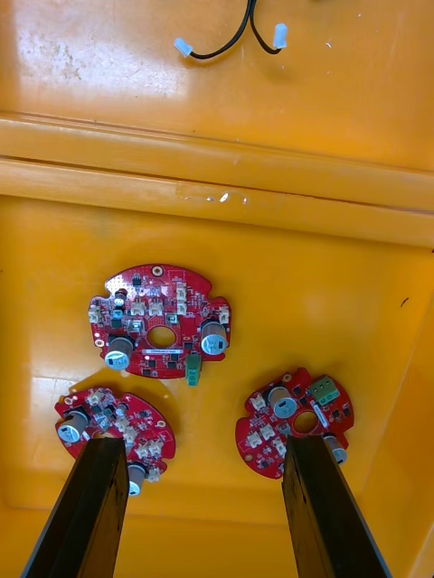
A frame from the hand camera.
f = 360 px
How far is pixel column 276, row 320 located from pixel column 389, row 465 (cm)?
~14.9 centimetres
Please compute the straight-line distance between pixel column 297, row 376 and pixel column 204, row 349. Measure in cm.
~7.6 centimetres
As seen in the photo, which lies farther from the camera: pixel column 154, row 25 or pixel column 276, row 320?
Pixel column 276, row 320
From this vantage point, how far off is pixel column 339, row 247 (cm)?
~22.6 centimetres
